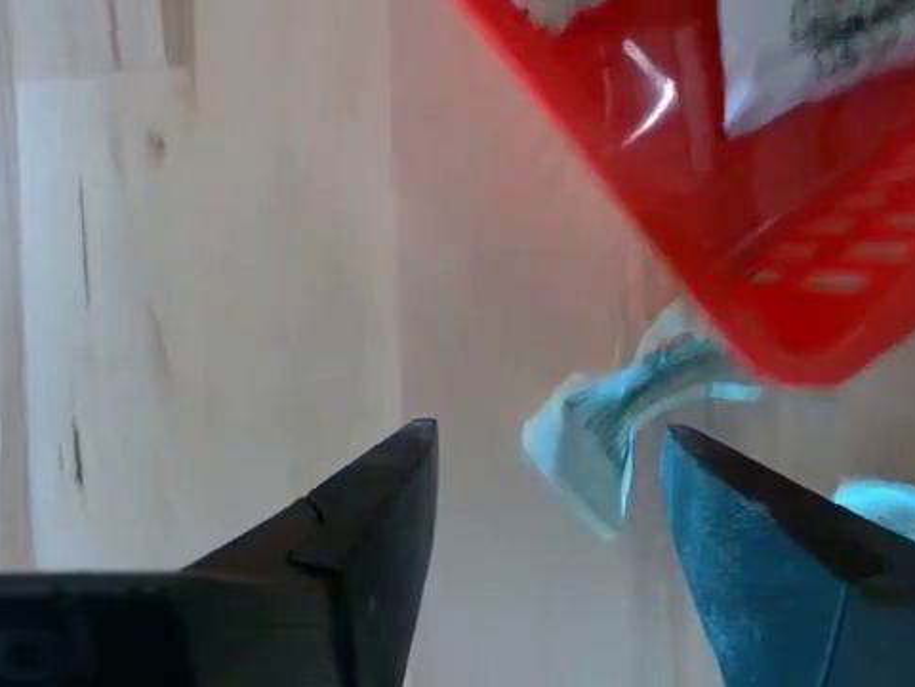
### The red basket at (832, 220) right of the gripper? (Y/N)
Y.

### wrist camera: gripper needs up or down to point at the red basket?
Up.

